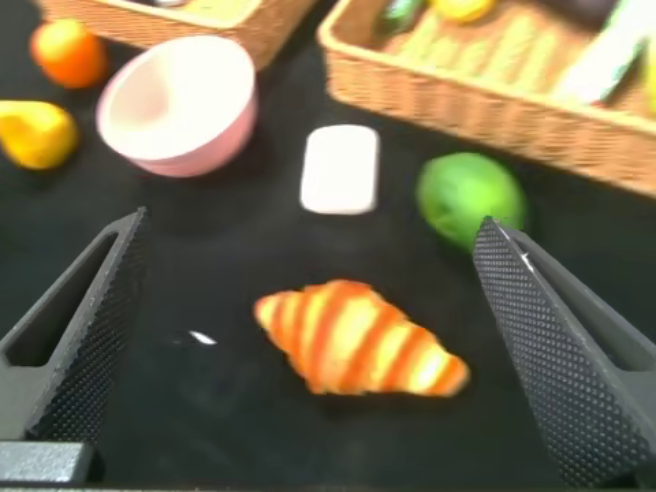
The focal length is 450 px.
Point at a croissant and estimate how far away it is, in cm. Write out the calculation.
Position in the image: (358, 339)
Edges: (360, 394), (362, 283)
Apparent size = sqrt((362 - 360)^2 + (394 - 283)^2) = 111 px
Real size: about 7.9 cm
Depth = focal length * real size / apparent size = 450 * 7.9 / 111 = 32.0 cm
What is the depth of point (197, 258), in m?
0.41
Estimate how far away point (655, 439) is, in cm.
6.5
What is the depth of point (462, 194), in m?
0.31
